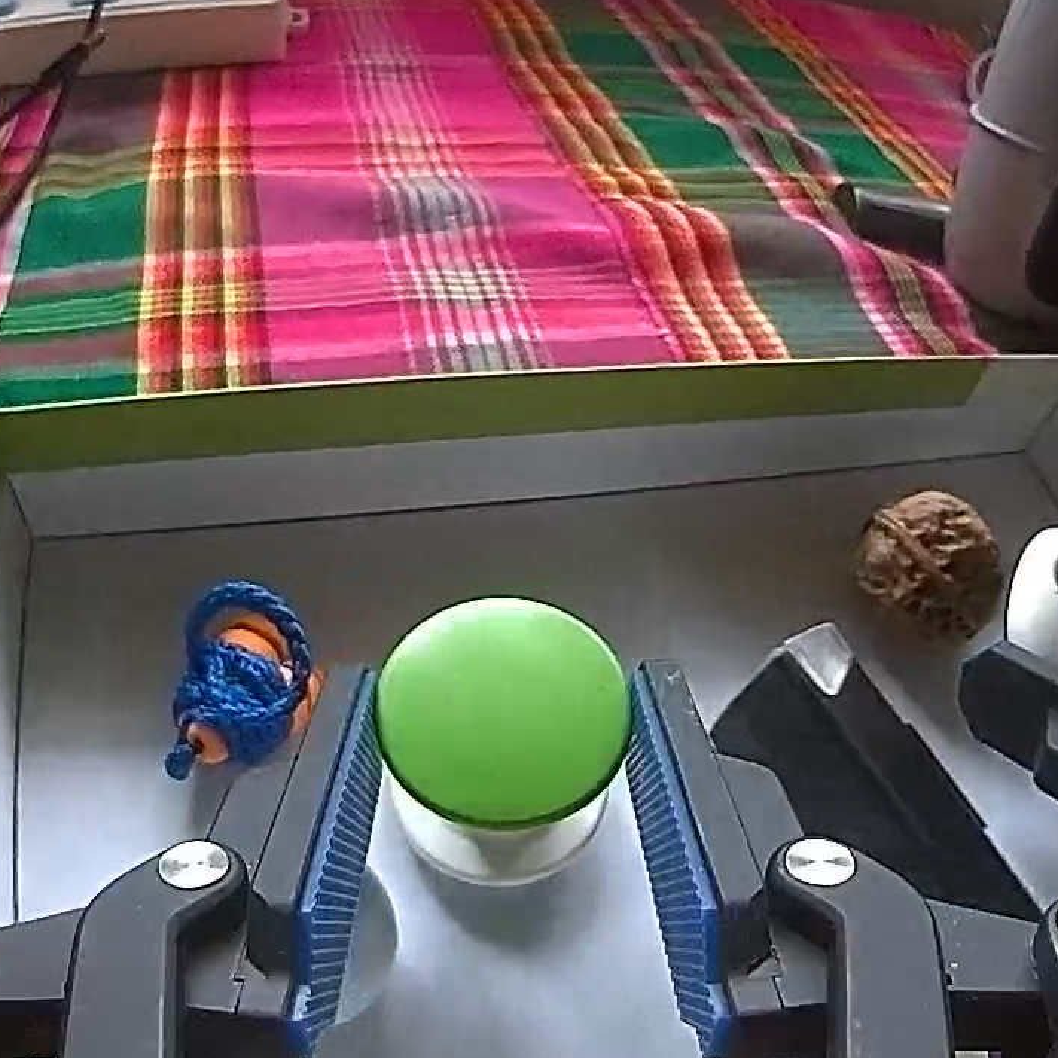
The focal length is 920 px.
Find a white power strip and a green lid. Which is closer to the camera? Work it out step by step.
White power strip: pixel (200, 3), depth ≈ 28.0 cm
Green lid: pixel (505, 716), depth ≈ 10.9 cm
Comparison: 10.9 < 28.0
Closer: green lid
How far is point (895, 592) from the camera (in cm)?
15.8
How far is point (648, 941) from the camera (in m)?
0.128
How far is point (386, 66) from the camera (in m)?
0.308
